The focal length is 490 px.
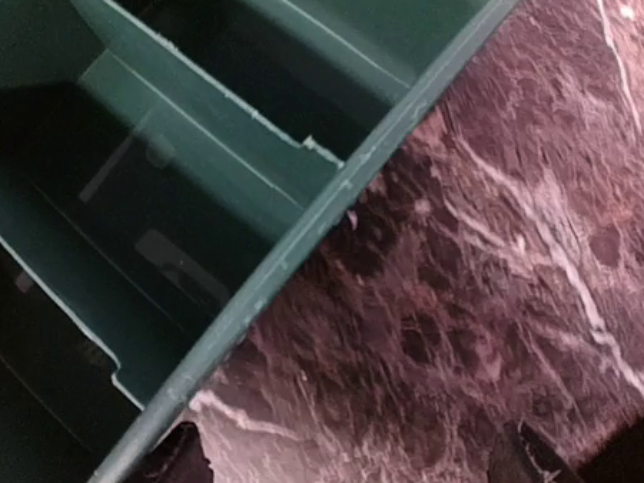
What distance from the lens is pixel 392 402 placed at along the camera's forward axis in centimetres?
16.4

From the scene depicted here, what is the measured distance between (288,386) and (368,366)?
0.03m

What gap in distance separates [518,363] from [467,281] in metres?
0.04

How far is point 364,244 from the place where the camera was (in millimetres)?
170

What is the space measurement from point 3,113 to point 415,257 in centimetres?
15.4

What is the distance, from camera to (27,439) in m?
0.13

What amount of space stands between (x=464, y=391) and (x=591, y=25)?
0.553 feet

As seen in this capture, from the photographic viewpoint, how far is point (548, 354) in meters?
0.17

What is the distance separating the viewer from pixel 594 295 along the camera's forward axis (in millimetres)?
170

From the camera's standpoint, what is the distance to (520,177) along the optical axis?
17.4 cm

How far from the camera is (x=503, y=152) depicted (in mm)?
175

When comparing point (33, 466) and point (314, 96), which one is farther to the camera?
point (314, 96)

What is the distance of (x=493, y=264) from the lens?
170 millimetres

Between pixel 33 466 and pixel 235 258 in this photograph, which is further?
pixel 235 258

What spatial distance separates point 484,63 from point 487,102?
0.67 inches

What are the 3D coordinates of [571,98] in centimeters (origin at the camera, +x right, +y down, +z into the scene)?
(10.3, -5.9, 17.9)

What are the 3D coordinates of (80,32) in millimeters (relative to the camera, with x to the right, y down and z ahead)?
(-85, -71, 146)

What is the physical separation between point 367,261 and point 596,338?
96mm

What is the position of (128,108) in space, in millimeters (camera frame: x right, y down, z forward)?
(-71, -48, 166)

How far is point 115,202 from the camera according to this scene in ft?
0.54
